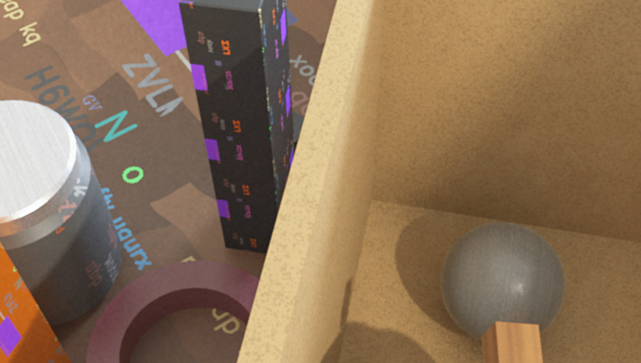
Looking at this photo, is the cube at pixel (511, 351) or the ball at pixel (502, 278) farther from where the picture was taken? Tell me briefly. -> Looks like the ball.
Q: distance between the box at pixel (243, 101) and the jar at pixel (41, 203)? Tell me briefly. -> Just about 4.3 inches.
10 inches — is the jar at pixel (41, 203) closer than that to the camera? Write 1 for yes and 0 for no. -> 0
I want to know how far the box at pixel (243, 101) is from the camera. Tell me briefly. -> I'd estimate 16.1 inches.
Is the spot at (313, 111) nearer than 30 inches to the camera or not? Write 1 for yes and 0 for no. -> 1
